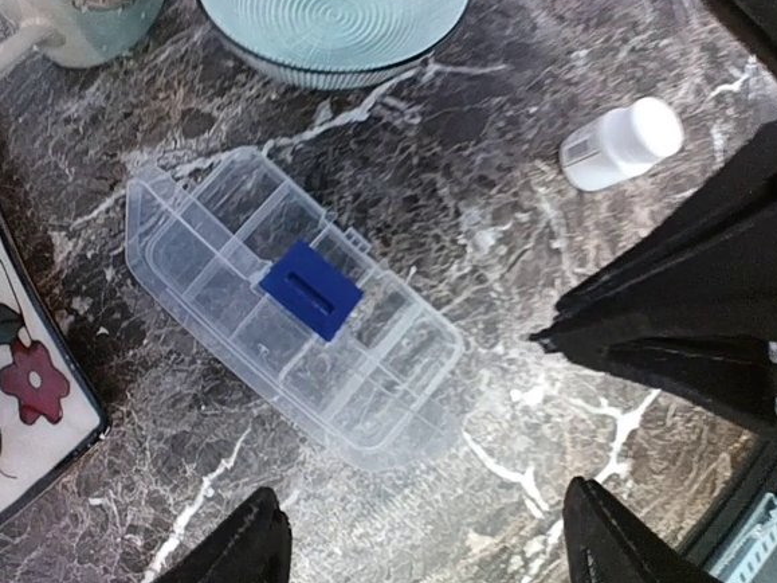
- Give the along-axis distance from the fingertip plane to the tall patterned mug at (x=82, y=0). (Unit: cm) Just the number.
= 9.4
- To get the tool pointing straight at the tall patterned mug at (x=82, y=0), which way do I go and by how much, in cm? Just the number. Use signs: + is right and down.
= (-13.5, -13.0)
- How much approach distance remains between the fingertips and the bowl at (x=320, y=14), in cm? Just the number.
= 16.1
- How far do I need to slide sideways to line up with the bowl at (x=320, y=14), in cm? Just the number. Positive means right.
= -5.0
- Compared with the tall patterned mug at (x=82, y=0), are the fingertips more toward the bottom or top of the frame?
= bottom
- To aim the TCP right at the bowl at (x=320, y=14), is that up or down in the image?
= up
